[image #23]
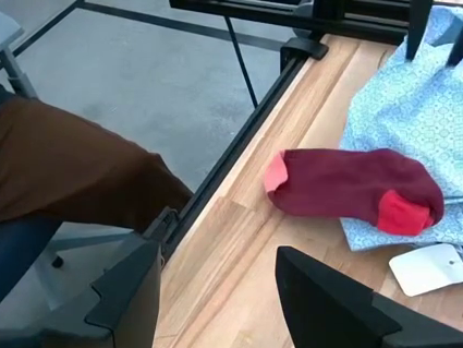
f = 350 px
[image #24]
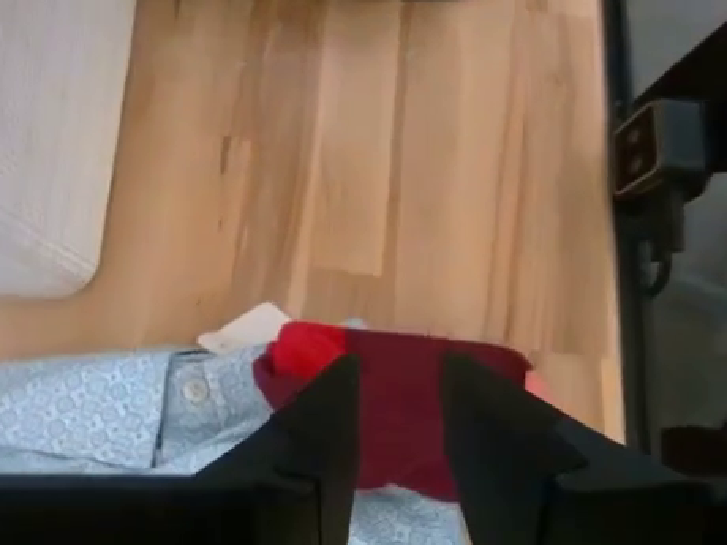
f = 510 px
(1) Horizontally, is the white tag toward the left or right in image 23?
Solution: right
